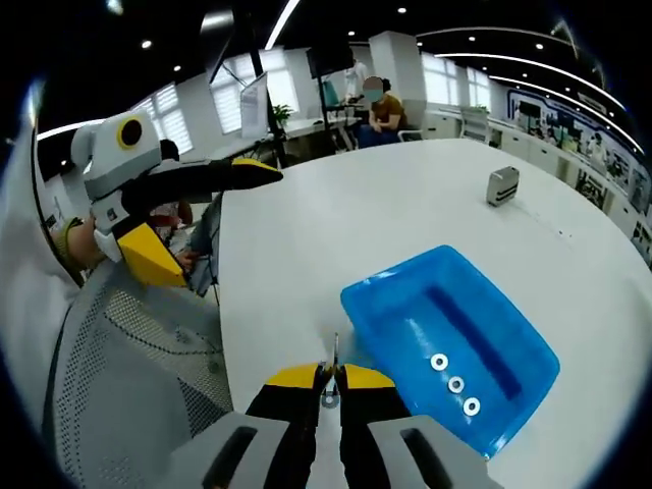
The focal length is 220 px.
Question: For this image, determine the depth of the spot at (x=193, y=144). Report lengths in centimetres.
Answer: Approximately 289.6 centimetres.

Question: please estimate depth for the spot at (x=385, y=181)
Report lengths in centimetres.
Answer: 44.5 centimetres.

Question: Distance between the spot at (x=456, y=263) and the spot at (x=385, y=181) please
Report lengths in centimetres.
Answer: Looks like 32.1 centimetres.

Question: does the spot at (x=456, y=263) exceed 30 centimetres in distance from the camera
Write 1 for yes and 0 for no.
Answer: 0

